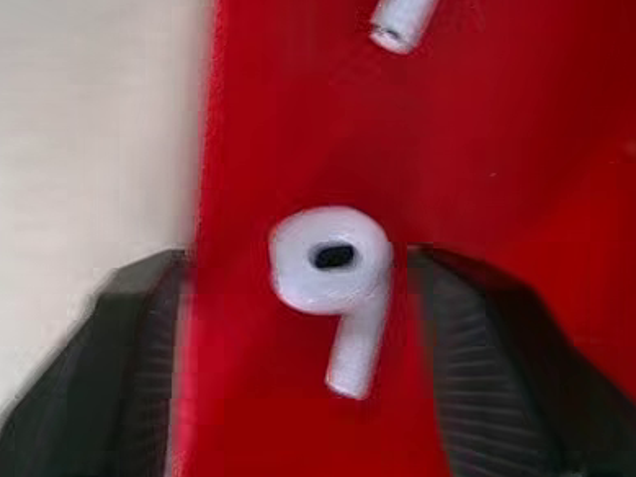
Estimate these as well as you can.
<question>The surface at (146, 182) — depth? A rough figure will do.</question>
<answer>103 millimeters</answer>
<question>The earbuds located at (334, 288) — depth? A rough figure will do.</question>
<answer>97 millimeters</answer>
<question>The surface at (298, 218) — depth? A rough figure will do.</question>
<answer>97 millimeters</answer>
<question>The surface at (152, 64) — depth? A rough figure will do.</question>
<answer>100 millimeters</answer>
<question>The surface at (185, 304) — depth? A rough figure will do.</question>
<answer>99 millimeters</answer>
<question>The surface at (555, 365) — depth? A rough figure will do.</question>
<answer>69 millimeters</answer>
